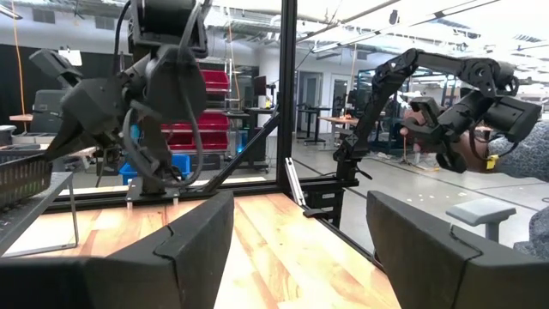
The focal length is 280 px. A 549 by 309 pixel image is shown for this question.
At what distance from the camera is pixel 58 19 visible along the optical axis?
12.319 feet

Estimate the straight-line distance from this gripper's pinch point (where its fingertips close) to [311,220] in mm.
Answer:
554

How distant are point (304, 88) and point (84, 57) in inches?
132.97

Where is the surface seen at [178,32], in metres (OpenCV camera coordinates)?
(-0.109, -0.139, 0.308)

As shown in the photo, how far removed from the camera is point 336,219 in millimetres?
918

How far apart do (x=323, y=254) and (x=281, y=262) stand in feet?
0.270

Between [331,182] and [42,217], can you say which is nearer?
[42,217]

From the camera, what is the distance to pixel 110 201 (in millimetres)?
675

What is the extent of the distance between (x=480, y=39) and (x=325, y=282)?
600.0 cm

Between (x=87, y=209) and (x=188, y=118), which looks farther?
(x=87, y=209)

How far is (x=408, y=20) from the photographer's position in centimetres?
454.4

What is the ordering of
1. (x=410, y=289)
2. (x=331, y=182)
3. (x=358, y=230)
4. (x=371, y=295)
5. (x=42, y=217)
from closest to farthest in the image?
(x=410, y=289)
(x=371, y=295)
(x=42, y=217)
(x=331, y=182)
(x=358, y=230)

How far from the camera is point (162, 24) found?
30.1cm

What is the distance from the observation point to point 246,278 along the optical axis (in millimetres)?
426

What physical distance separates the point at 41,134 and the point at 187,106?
2.381m

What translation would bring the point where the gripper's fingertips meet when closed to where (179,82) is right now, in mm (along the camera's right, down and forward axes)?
(-108, -94, 171)

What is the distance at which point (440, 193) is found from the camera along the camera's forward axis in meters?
3.614

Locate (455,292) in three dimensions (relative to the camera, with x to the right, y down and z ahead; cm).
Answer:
(4.0, 3.0, 6.1)

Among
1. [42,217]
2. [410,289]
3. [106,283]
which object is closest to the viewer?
[106,283]

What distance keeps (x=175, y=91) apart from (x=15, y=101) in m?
4.480

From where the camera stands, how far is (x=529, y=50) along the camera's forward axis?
179.21 inches

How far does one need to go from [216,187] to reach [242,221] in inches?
6.98

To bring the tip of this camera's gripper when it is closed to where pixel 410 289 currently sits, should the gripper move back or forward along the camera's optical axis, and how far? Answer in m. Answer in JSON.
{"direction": "back", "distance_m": 0.031}

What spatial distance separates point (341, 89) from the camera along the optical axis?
515.3 cm

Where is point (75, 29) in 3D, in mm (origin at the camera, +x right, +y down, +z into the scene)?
(-2800, -1769, 3819)

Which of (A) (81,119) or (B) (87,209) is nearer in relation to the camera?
(A) (81,119)

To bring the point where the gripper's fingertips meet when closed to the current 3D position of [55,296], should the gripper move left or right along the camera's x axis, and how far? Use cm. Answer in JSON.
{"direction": "left", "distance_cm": 3.9}
